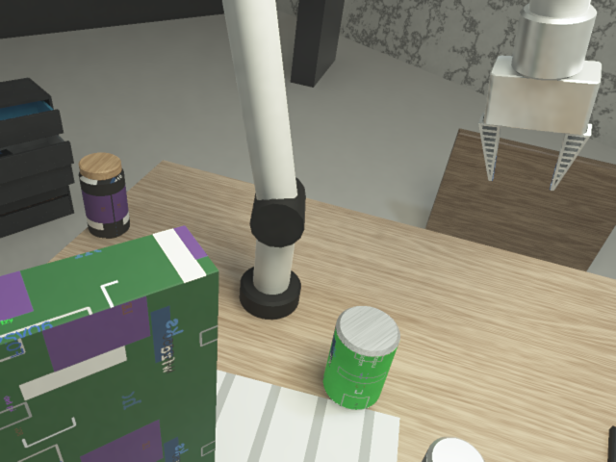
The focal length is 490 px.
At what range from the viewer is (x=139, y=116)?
2533 mm

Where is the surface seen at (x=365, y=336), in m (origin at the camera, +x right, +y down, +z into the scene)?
(0.063, 0.117, 0.547)

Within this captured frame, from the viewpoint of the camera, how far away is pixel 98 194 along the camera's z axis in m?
0.729

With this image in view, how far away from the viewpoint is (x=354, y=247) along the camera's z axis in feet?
2.781

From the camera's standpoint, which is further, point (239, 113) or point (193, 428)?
point (239, 113)

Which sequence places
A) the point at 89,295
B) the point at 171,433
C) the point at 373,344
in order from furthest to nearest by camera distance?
the point at 373,344, the point at 171,433, the point at 89,295

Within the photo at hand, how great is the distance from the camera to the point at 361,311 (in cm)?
57.7

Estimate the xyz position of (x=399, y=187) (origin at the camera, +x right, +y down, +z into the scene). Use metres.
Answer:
(0.428, -0.204, 2.305)

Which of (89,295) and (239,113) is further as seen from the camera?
(239,113)

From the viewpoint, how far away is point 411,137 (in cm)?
274.7

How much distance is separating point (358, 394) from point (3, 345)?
0.397 meters

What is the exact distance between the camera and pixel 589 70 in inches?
19.29

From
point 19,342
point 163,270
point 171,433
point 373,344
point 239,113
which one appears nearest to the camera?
point 19,342

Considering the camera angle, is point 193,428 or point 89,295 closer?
point 89,295

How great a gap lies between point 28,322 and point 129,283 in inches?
2.37

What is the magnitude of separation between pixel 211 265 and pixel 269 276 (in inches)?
12.87

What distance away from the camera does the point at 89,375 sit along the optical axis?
0.324 metres

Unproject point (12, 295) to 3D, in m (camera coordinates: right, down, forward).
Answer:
(-0.178, 0.039, 0.298)

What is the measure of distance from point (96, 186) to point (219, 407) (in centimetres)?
36.8

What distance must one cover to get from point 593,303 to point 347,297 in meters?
0.412

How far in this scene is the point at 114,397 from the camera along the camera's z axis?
0.350 meters

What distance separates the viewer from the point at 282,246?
619 mm

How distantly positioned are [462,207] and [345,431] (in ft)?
4.452
